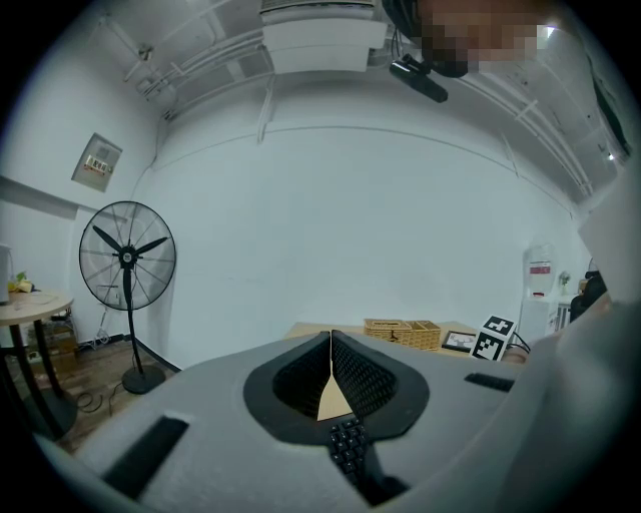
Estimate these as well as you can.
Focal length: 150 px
Q1. Find out if point (447, 305) is farther than 43 centimeters from the camera
(1) No
(2) Yes
A1. (2) Yes

Q2. Depth reading at point (206, 273)?
(1) 167 centimeters
(2) 87 centimeters
(3) 321 centimeters
(4) 45 centimeters
A2. (2) 87 centimeters

Q3. So how far away from us is point (328, 142) in this picture?
(1) 52 centimeters
(2) 92 centimeters
A3. (2) 92 centimeters

Q4. How far off is point (412, 278) from whoever took this picture?
(1) 48 centimeters
(2) 29 centimeters
(3) 18 centimeters
(4) 80 centimeters
A4. (4) 80 centimeters

Q5. Calculate the distance from point (414, 246) to point (447, 305).
(1) 43 centimeters
(2) 24 centimeters
A5. (1) 43 centimeters

